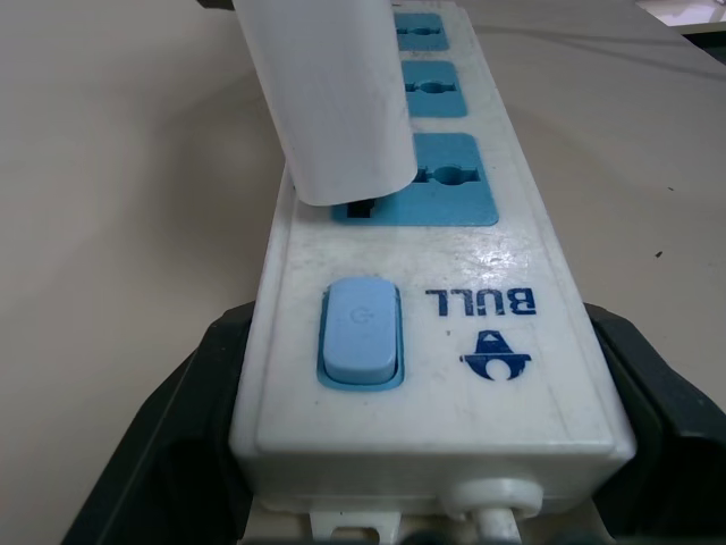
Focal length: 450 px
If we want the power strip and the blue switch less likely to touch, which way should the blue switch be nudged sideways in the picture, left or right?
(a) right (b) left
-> (b) left
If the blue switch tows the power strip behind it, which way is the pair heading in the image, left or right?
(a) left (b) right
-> (a) left
